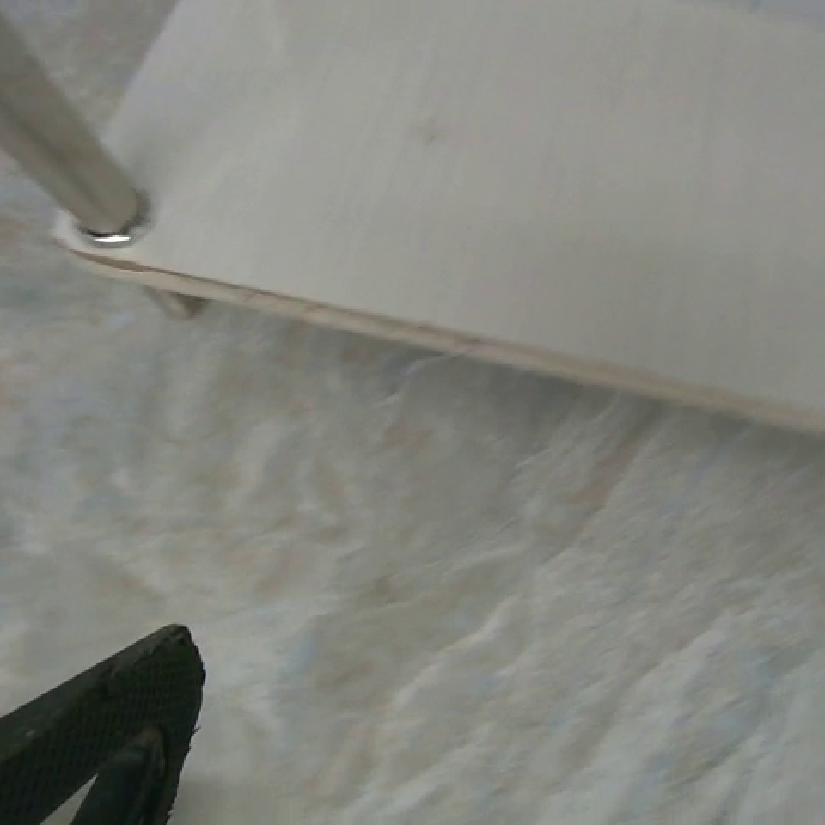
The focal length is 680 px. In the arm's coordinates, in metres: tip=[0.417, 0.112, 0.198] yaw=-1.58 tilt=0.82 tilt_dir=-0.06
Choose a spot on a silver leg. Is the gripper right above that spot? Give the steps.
Silver leg: at (4, 90)
Spot straight below the gripper: (502, 667)
Error right in the picture ≈ -0.150 m
Error up in the picture ≈ 0.157 m
Picture right, in the arm's axes = (cos(yaw), sin(yaw)) = (cos(-1.58), sin(-1.58)) = (-0.009, -1.000)
Picture up, in the arm's axes = (-sin(yaw), cos(yaw)) = (1.000, -0.009)
Move = error right × picture right + error up × picture up = -0.150 × (-0.009, -1.000) + 0.157 × (1.000, -0.009) = (0.158, 0.149) m
Goal = tip + move = (0.417, 0.112) + (0.158, 0.149) = (0.575, 0.261) m
Length of the move = √(0.158² + 0.149²) = 0.217 m
Lined up (within 0.02 m)? 0.217 ≥ 0.02, so no
